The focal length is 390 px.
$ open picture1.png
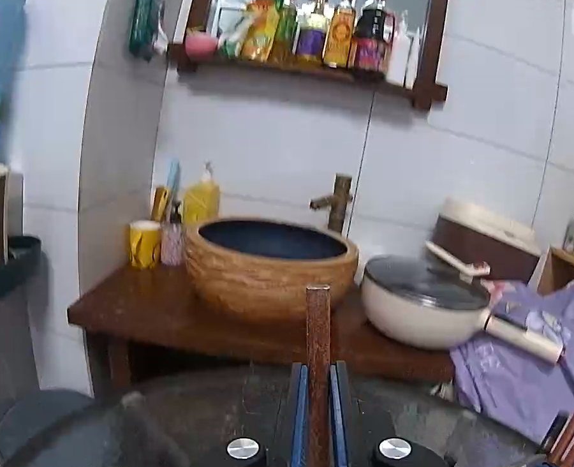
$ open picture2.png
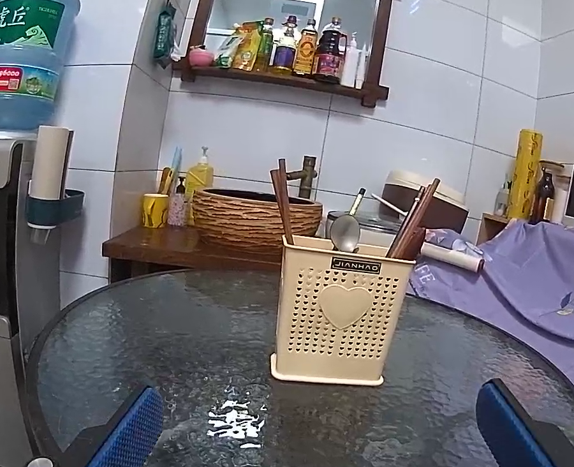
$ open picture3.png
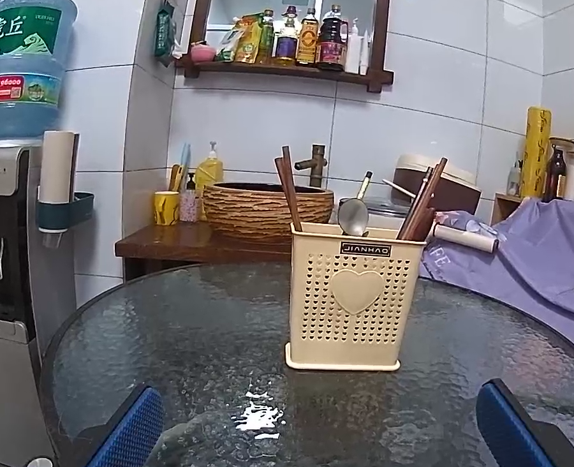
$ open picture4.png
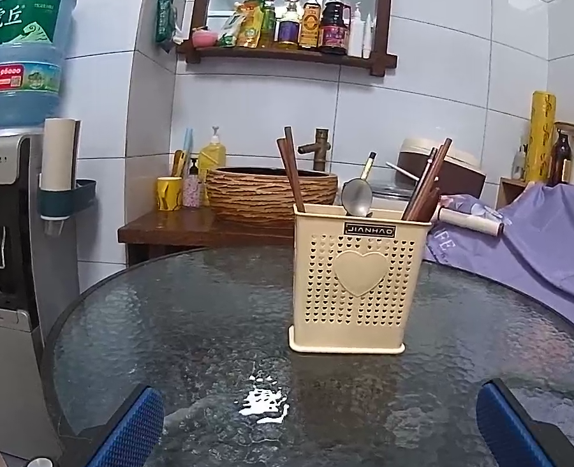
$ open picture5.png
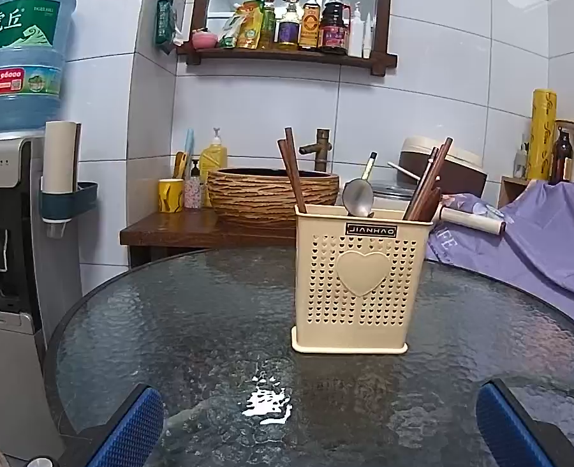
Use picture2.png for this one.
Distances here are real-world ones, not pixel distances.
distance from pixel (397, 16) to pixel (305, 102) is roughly 525 millimeters
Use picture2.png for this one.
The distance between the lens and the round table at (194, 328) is 535 millimeters.
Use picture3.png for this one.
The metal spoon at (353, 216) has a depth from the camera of 421 millimeters.
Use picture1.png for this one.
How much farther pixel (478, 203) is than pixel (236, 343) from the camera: 400 millimeters.
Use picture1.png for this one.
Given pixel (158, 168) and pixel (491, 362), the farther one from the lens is pixel (158, 168).
